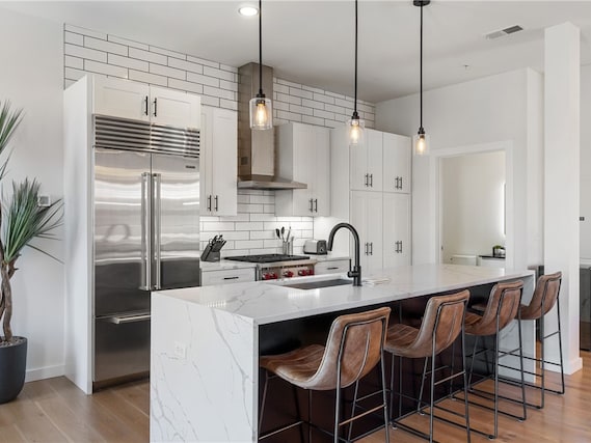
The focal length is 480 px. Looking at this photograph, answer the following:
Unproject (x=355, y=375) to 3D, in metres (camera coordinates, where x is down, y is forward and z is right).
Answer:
(0.69, 2.15, 0.27)

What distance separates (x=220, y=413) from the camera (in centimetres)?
213

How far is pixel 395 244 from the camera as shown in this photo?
6096 mm

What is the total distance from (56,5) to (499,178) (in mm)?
6478

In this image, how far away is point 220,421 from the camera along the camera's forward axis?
213 cm

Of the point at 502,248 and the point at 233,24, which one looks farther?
the point at 502,248

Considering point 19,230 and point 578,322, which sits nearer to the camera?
point 19,230

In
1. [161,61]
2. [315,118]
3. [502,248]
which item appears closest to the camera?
[161,61]

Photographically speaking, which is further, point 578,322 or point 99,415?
point 578,322

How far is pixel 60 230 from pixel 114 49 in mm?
1693

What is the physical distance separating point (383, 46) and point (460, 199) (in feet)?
12.3

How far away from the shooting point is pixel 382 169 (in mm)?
5915

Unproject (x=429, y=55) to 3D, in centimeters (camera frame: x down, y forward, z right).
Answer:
(-169, 489, 136)

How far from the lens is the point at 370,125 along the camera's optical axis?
6.82 metres

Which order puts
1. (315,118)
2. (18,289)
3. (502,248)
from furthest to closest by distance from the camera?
(502,248), (315,118), (18,289)

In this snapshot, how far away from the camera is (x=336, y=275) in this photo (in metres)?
3.42

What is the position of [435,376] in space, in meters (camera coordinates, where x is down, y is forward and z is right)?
(1.12, 3.48, 1.01)

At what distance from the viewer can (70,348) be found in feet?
12.7

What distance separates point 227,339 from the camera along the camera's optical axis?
6.84ft

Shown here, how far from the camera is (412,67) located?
5.26 metres

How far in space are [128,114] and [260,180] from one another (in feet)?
5.28

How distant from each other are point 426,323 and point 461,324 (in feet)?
1.33

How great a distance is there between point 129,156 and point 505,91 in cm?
419
